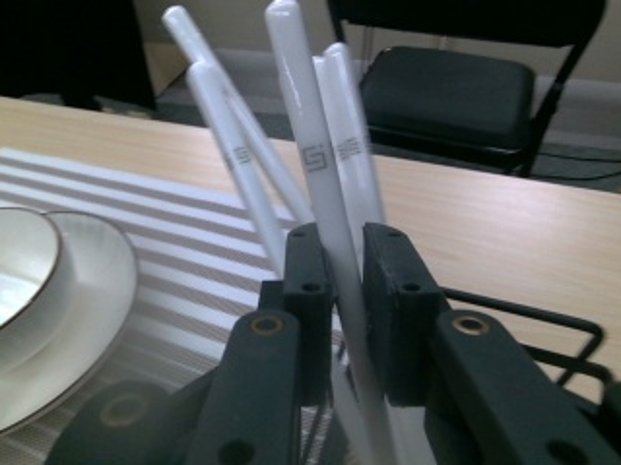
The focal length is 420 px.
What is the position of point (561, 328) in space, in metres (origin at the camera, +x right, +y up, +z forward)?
(0.168, -0.064, 0.283)

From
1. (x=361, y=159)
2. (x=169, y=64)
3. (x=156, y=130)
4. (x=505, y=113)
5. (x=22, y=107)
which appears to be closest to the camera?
(x=361, y=159)

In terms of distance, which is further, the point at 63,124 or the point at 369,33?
the point at 369,33

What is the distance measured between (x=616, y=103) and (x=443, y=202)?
137.3cm

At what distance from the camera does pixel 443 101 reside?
2.995 feet

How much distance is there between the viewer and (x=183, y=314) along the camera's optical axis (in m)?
0.304

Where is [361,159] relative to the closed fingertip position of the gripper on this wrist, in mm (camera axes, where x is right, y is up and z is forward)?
(7, 26, 4)

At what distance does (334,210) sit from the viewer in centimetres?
9.0

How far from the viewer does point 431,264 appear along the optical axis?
325 millimetres

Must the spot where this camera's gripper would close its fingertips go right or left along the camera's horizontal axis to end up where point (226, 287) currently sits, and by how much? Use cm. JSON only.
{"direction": "left", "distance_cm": 7.2}

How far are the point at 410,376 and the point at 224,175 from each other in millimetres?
360

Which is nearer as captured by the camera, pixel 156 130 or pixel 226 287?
pixel 226 287

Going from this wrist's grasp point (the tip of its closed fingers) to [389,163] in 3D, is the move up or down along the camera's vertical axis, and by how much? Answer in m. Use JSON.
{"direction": "up", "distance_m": 0.074}

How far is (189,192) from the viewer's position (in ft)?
1.303

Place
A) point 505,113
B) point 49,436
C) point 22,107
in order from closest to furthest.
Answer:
point 49,436
point 22,107
point 505,113

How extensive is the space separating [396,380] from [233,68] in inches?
80.38

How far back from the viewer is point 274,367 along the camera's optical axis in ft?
0.195

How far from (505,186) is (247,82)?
5.719 ft

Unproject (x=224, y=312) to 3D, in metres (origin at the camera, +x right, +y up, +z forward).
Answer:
(-0.062, -0.058, 0.304)

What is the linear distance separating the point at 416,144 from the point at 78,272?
28.57 inches

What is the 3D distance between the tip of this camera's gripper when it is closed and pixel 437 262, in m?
0.233

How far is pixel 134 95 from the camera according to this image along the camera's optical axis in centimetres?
146.2

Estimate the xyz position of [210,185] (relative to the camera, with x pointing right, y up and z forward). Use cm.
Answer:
(-9.6, 4.6, 40.5)

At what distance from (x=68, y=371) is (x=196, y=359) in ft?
0.270

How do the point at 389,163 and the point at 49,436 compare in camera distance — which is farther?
the point at 389,163

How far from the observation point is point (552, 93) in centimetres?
77.4

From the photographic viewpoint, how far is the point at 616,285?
303 millimetres
